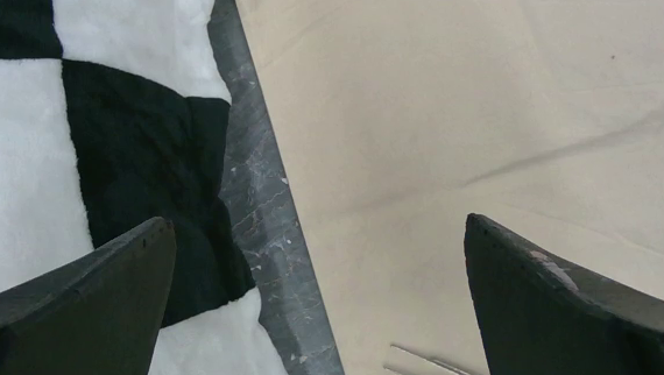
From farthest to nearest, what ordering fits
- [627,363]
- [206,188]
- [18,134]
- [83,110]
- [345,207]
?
[345,207] → [206,188] → [83,110] → [18,134] → [627,363]

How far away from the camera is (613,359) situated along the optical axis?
0.074 meters

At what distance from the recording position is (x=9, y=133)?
0.237 m

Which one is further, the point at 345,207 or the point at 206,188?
the point at 345,207

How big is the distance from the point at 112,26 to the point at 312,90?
0.180 meters

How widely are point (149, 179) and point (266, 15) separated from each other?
22.2cm

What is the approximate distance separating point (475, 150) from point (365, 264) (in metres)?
0.131

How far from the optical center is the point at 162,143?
11.90 inches

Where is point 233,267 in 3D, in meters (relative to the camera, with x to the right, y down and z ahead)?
(-0.067, 0.054, 0.342)

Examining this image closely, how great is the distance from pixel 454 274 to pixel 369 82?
0.570 feet

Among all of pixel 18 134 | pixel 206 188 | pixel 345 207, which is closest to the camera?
pixel 18 134

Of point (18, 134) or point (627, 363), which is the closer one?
point (627, 363)

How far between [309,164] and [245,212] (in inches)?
2.60

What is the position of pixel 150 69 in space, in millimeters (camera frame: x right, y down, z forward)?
(-114, -75, 312)

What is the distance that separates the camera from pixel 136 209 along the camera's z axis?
10.65 inches

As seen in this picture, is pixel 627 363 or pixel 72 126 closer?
pixel 627 363

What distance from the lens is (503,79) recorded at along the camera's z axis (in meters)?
0.429

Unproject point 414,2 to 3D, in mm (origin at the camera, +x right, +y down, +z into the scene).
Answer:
(73, -165, 442)

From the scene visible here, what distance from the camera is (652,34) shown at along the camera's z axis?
435mm

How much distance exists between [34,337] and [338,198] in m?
0.341

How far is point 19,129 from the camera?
239mm

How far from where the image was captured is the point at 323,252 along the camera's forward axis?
0.406 metres

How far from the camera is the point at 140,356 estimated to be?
0.394 ft
